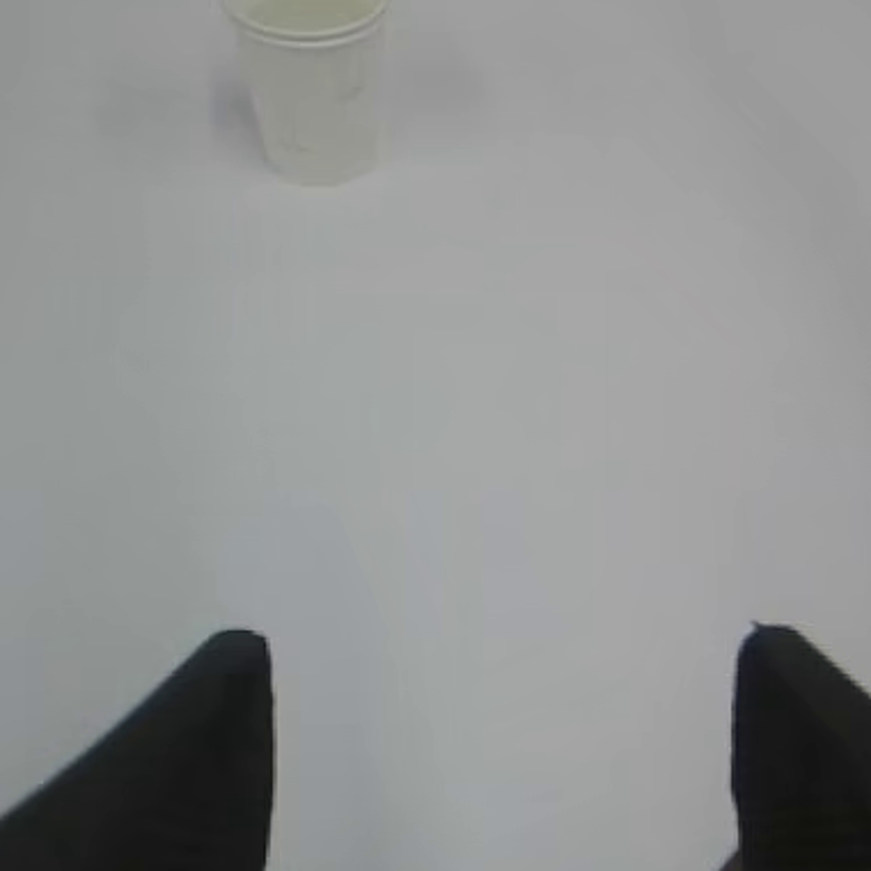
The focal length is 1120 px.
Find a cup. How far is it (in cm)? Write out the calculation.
Location: (312, 60)
Opposite edges: (241, 64), (377, 64)
Size in the image = 377 − 241 = 136 px
Physical size ≈ 5.8 cm
Distance = focal length × physical size / size in the image = 1120 × 5.8 / 136 = 47.8 cm
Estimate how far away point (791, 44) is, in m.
0.611
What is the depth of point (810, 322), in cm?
48.2
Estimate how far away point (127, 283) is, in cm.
48.6
